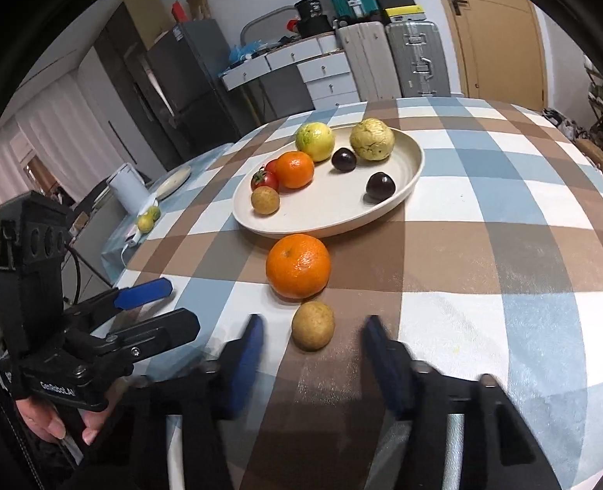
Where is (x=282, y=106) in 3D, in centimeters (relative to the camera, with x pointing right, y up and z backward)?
(-20.1, 135.0, -202.9)

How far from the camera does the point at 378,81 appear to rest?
1259mm

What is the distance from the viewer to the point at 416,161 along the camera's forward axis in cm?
19.1

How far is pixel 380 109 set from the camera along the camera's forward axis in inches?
14.88

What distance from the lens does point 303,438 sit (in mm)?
93

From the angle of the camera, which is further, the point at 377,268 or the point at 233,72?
the point at 233,72

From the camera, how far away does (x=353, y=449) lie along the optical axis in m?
0.08

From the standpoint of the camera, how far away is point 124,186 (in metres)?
0.82

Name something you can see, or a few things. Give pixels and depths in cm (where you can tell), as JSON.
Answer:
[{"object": "cream plate", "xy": [333, 216]}, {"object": "small brown longan", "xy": [313, 325], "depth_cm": 11.7}, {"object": "loose orange", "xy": [298, 265], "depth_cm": 13.7}]

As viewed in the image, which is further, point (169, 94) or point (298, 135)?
point (169, 94)

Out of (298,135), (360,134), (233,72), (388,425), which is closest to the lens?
(388,425)

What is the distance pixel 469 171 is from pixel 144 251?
0.45 m

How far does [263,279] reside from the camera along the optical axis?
18.2 centimetres

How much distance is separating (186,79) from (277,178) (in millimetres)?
2099

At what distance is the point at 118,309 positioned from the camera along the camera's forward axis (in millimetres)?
156

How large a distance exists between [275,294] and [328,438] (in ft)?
0.34

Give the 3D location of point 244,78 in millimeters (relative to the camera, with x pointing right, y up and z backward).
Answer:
(-442, 1274, -1451)

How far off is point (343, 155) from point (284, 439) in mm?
242
